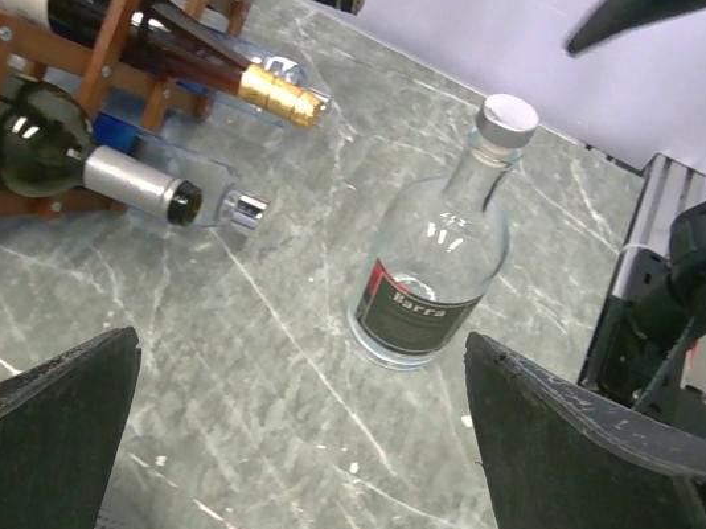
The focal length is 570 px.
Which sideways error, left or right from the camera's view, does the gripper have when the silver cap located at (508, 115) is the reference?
Left
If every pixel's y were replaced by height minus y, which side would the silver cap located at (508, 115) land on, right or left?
Right
